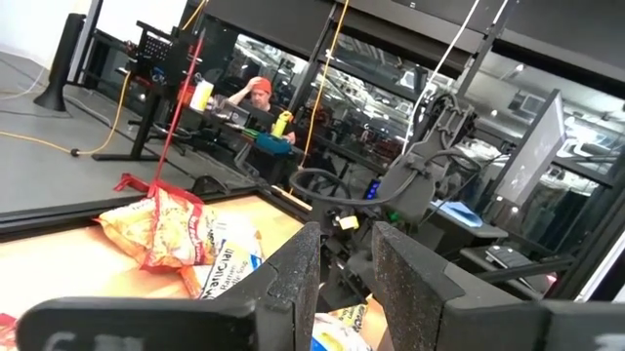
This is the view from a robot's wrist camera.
Of the two, the seated person at 256,93 and the spot at pixel 208,209, which is closest to the camera?

The spot at pixel 208,209.

Guess how far the spot at pixel 445,137 is from the lens.

0.51m.

What's the camera's distance to the spot at pixel 583,91?

3.08m.

